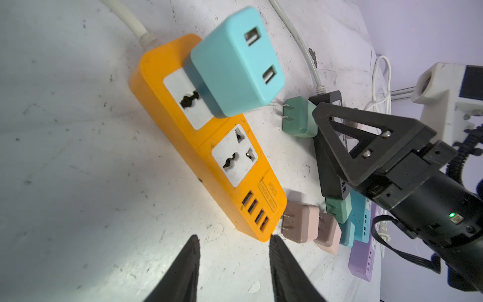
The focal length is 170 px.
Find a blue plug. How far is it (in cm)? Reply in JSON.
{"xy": [232, 67], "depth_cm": 8.0}
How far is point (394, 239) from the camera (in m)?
0.598
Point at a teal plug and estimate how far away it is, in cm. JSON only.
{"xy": [299, 125], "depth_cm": 20.2}
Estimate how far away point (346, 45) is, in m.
0.375
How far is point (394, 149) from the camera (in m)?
0.135
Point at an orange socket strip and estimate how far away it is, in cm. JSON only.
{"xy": [252, 202], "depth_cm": 14.6}
